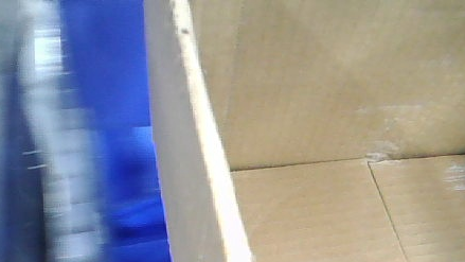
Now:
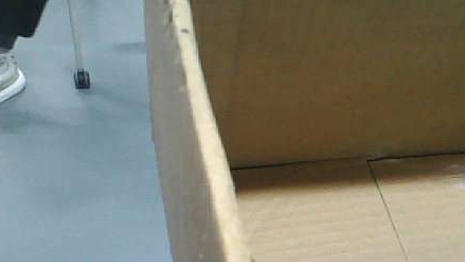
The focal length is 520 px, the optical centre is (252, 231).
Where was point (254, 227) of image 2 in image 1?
[257, 228]
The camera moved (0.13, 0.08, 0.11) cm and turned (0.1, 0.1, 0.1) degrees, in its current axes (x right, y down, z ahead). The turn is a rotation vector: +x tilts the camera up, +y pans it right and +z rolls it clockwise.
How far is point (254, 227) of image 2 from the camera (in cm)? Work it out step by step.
Match in image 1: (257, 228)
Lens distortion: small
Without the rotation = (257, 228) rotated by (-0.1, -0.1, -0.1) degrees = (256, 229)
Parallax in x = 256 − 254 = 2 px, too small to triangulate
Depth by eye ≈ 34.7 cm
